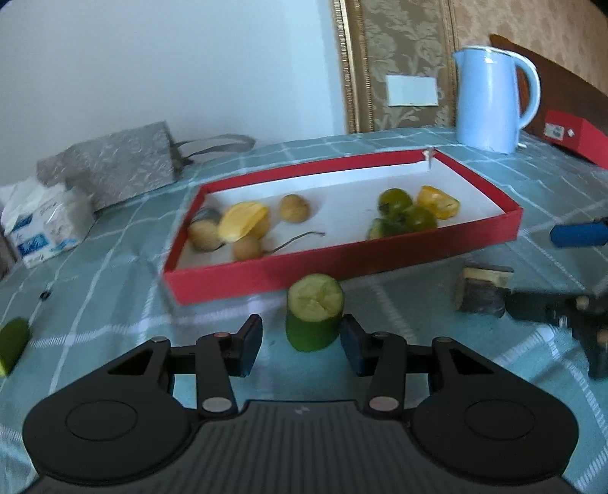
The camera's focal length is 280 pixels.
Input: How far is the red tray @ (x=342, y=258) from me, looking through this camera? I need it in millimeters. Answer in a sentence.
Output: The depth is 196 mm.
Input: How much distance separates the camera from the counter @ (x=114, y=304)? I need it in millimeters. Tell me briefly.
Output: 216 mm.
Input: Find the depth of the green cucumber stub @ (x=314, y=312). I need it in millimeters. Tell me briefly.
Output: 141 mm.
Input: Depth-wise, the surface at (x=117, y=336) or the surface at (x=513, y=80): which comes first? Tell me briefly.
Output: The surface at (x=117, y=336), it seems.
